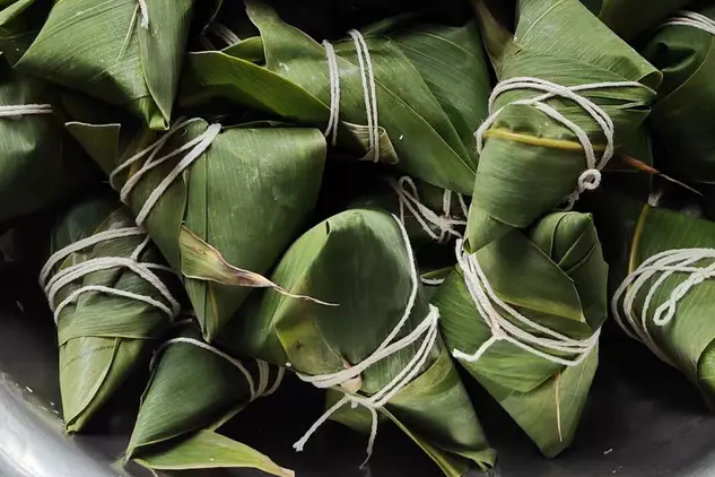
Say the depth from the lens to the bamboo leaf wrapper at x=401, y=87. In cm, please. 54.8 cm from the camera.
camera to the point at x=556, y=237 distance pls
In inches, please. Its depth is about 20.6 in.
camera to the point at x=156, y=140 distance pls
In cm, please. Estimated at 53.4 cm.
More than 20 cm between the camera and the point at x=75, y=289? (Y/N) Y
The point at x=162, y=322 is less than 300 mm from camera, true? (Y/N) N
